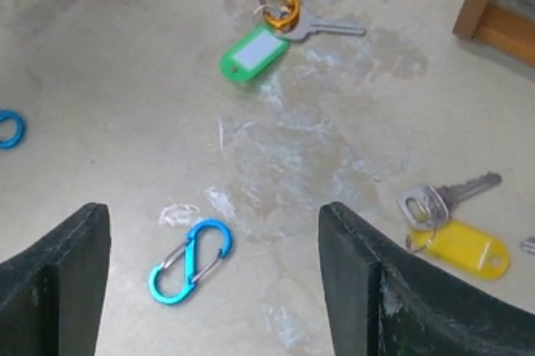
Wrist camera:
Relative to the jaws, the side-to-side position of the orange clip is four centimetres to the right.
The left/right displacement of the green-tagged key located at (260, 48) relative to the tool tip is three centimetres to the right.
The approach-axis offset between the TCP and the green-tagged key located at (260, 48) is eighteen centimetres.
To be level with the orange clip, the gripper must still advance twenty centimetres.
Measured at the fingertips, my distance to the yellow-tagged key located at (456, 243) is twenty centimetres.
